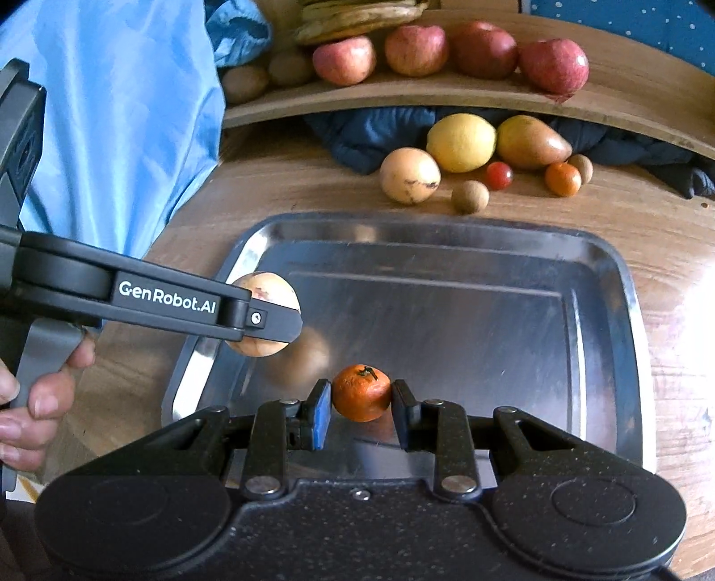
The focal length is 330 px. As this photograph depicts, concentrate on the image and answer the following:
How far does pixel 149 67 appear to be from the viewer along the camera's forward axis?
9.32 inches

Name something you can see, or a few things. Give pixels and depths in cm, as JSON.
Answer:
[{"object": "dark blue cloth", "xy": [371, 134], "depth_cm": 28.9}, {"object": "blue sleeve", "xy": [125, 112], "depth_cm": 24.2}, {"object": "brown longan", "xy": [469, 196], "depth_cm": 23.3}, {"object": "small orange fruit", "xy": [561, 178], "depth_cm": 22.7}, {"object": "mango", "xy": [530, 142], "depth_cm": 23.2}, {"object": "small orange tangerine", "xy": [361, 393], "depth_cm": 13.3}]

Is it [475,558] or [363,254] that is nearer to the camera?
[475,558]

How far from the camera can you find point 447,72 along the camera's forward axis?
0.893 feet

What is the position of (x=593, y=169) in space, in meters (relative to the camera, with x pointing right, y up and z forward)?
(0.233, 0.140, 0.253)

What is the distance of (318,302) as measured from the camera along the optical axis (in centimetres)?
22.8

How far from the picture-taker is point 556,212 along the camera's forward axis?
0.761 feet

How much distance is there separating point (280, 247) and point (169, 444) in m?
0.215

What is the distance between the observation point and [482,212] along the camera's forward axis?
24.6 centimetres

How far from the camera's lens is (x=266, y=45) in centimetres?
28.5

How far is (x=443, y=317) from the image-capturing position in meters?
0.201

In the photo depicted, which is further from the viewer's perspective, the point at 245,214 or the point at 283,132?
the point at 283,132

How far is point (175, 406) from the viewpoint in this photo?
7.52 inches

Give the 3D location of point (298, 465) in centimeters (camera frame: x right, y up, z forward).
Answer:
(-3.4, -8.5, 16.9)

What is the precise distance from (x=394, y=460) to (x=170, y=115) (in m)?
0.374

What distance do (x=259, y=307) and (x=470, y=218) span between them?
0.526 feet

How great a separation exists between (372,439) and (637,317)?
178 mm
